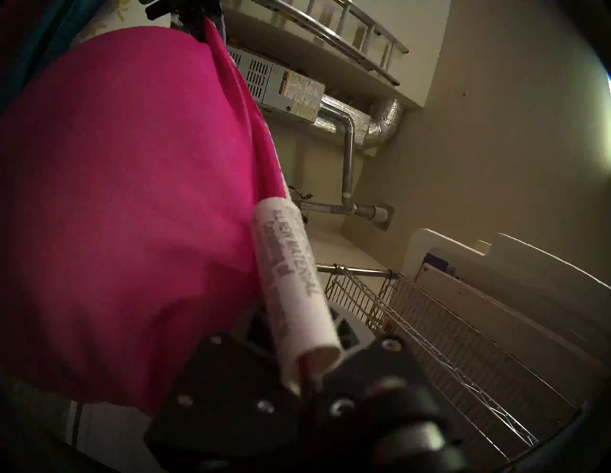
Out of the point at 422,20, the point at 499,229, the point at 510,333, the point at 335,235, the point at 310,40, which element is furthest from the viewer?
the point at 335,235

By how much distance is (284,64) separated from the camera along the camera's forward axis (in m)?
2.23

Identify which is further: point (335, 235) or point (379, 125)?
point (335, 235)

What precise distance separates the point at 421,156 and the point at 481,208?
86.4 centimetres

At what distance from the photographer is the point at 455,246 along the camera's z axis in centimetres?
69.5

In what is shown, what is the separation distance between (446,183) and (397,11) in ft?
5.71

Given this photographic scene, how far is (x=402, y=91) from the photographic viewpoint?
2.15 metres

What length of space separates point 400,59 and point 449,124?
2.602 feet

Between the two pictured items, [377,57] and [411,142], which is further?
[411,142]

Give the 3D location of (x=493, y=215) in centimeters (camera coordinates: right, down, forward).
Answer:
(142.3, -11.6, 155.5)

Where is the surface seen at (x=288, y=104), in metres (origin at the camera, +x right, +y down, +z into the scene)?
(-0.123, -1.056, 1.870)

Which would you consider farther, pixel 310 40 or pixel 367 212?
pixel 367 212

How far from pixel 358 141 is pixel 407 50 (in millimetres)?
1004

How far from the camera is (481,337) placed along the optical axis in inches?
20.05

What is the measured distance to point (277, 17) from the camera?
61.44 inches

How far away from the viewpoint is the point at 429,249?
2.541ft

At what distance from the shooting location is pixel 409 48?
2.00 m

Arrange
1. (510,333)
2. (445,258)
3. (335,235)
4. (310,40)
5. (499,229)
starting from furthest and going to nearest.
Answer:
(335,235) → (310,40) → (499,229) → (445,258) → (510,333)

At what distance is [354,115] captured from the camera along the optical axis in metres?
2.27

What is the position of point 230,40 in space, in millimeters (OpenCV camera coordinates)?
(-660, -1732, 1857)

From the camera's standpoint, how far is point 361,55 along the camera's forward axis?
177.1 centimetres

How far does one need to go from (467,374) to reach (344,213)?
207.5 centimetres

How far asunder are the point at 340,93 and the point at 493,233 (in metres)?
2.19
